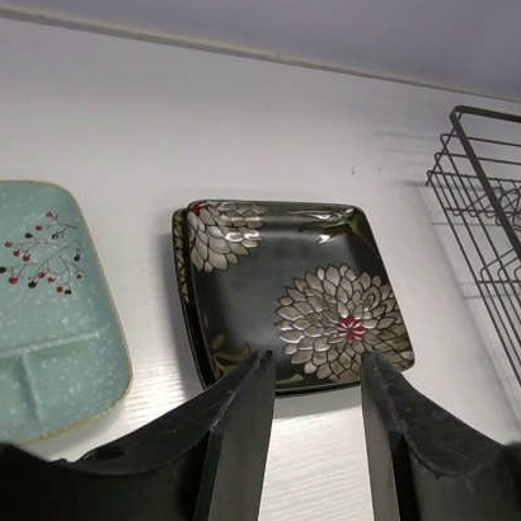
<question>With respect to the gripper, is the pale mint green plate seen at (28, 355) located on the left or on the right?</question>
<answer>Left, I think.</answer>
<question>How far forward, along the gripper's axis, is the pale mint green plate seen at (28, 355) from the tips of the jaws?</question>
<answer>Close to 11.3 cm.</answer>
